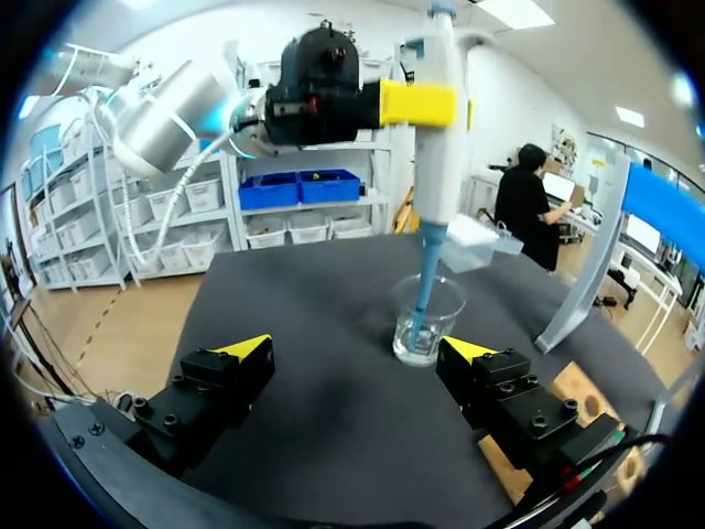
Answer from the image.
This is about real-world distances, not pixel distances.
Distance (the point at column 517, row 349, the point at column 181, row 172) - 2423 mm
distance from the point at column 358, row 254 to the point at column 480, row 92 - 2885 mm
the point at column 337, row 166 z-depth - 2042 mm
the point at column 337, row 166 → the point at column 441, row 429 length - 2146 mm
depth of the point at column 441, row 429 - 158 mm
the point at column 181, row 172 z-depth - 1569 mm
